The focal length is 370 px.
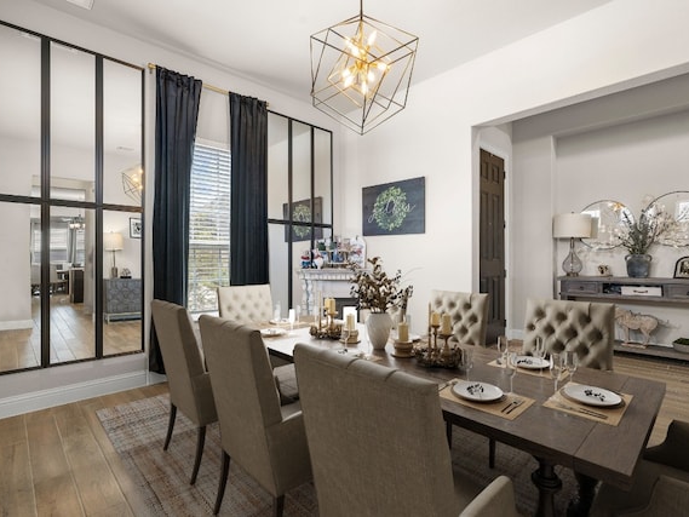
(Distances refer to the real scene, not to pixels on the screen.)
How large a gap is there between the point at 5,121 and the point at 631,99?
629cm

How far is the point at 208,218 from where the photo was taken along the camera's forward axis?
13.5 feet

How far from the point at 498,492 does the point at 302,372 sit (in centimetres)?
59

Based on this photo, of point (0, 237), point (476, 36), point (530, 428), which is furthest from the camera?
point (476, 36)

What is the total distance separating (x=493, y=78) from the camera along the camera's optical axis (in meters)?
3.86

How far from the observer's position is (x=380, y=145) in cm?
499

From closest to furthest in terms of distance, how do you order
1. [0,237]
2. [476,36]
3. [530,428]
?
[530,428] < [0,237] < [476,36]

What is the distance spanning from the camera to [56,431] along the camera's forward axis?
2620 millimetres

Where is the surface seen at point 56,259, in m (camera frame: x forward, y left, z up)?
(3.11, 2.44, -0.01)

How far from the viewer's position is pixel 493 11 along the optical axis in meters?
3.18

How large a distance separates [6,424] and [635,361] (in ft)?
20.0

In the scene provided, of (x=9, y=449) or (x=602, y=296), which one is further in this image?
(x=602, y=296)

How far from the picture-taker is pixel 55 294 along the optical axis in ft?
10.2

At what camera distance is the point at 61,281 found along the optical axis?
3.14 meters

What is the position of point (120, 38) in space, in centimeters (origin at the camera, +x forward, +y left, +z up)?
(343, 208, 205)

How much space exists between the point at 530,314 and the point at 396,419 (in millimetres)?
1871

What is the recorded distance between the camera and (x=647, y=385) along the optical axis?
5.33 ft

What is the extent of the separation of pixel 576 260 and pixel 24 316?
19.7 ft

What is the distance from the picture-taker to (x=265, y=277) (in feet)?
14.3

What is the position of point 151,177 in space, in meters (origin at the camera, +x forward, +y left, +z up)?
(3.60, 1.88, 0.79)

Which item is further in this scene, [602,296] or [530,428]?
[602,296]

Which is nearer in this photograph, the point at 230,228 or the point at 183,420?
the point at 183,420

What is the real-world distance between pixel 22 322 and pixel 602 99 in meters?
6.55
